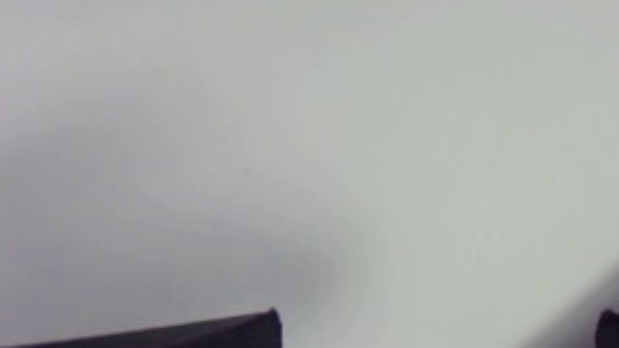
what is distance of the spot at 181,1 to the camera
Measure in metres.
0.272 m
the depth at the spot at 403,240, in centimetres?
23.1 cm
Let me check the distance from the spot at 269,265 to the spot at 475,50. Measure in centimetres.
17.8 cm
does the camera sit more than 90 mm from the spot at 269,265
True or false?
True
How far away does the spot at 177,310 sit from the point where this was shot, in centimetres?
20.3 cm
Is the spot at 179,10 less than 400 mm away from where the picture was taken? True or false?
True
